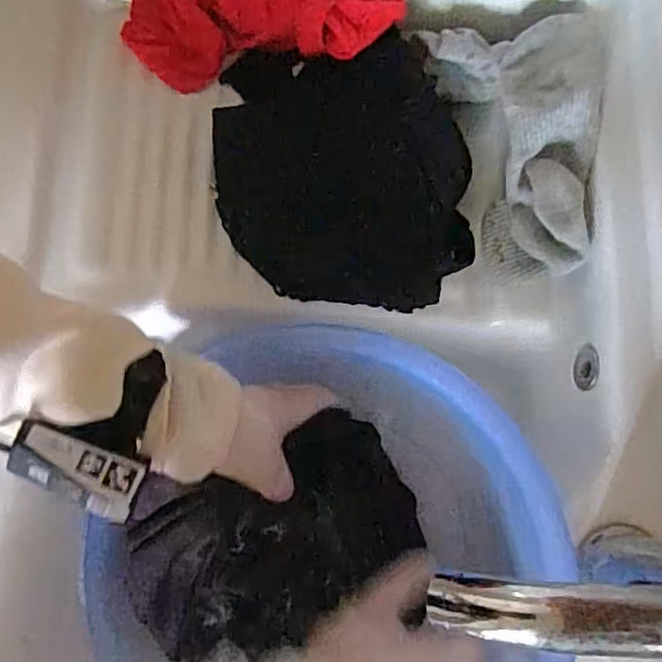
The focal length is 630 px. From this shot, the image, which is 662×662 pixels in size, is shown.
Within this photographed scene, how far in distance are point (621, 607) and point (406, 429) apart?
25.7 cm

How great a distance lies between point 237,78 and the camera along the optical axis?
459 mm

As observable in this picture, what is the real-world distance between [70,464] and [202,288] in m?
0.161

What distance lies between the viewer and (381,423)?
510 mm

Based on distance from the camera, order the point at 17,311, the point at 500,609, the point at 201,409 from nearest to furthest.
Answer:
the point at 500,609 → the point at 17,311 → the point at 201,409

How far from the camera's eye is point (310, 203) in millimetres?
453

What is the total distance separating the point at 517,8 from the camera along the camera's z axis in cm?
46.8

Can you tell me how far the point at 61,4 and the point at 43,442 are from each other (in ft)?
1.049

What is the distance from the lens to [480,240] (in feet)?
1.571

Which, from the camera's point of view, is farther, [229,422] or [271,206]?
[271,206]

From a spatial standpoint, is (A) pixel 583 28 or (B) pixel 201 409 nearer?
(B) pixel 201 409

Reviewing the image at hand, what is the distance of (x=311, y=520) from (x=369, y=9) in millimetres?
360

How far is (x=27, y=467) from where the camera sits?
325mm

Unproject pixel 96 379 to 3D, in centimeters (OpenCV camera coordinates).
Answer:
(-12.3, 2.6, 32.9)

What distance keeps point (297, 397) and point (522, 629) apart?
0.231 m

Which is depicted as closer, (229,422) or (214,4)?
(229,422)

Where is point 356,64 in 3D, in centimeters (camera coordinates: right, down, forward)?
(1.8, -18.5, 43.4)

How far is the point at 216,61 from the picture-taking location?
0.455m

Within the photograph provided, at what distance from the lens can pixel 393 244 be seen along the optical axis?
18.12 inches

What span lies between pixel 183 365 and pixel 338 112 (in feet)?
0.692

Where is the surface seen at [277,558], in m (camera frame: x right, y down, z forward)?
(-0.040, 0.170, 0.465)

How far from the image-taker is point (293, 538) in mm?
468

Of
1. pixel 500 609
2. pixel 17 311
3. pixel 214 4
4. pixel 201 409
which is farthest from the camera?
pixel 214 4
